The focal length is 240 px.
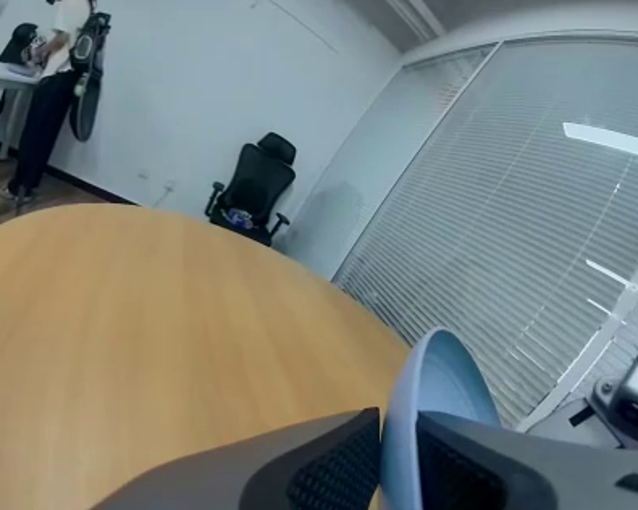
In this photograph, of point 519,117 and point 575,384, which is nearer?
point 575,384

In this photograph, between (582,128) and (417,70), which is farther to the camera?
(417,70)

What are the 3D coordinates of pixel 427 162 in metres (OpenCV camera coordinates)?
(0.509, -0.477, 1.113)

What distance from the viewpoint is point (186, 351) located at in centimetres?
29.2

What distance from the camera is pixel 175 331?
1.021 feet

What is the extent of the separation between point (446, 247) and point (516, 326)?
396 millimetres

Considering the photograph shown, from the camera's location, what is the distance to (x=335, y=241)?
1542 mm

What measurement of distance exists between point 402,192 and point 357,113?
1513mm

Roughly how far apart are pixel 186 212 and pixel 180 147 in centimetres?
56.2

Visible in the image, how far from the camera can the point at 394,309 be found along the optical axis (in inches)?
35.96

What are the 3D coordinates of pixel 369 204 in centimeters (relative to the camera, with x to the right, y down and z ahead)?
(27.7, -29.7, 139.1)

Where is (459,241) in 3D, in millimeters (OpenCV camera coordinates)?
(494, -62, 782)

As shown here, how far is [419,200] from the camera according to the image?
1.05 meters

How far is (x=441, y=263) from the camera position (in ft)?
2.66

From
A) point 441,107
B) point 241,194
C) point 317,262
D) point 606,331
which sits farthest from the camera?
point 241,194

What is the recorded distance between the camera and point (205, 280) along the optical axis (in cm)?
46.9

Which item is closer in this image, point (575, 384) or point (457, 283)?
point (575, 384)

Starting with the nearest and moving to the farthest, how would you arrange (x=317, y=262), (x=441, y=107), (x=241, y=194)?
(x=441, y=107) → (x=317, y=262) → (x=241, y=194)

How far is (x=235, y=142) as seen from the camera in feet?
7.07

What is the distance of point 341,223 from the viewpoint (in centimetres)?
156.8

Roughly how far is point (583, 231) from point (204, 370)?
0.89 meters

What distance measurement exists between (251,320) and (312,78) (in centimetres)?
238.0

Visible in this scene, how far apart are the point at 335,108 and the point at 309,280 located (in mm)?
2020
